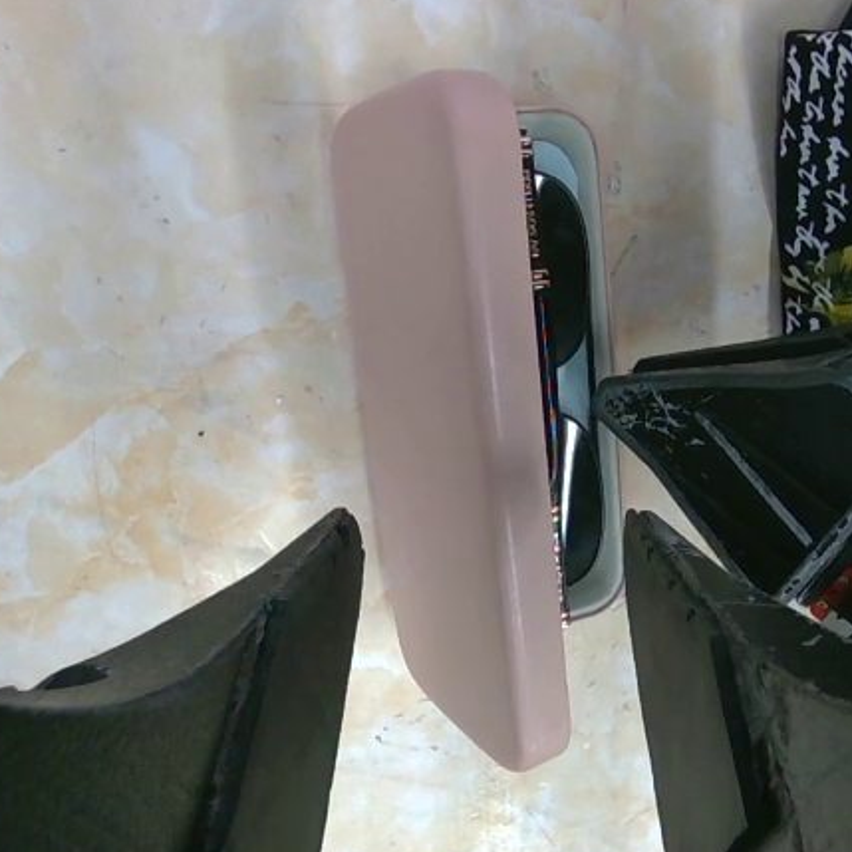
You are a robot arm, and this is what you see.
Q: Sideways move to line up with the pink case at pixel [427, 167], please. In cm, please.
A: 1.4 centimetres left
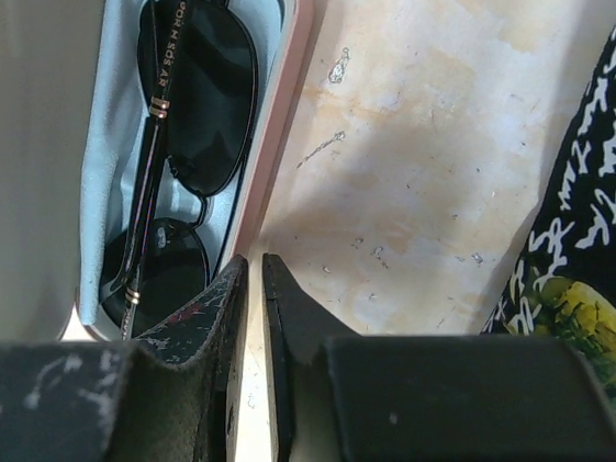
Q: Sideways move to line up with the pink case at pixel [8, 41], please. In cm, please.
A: 6.2 centimetres left
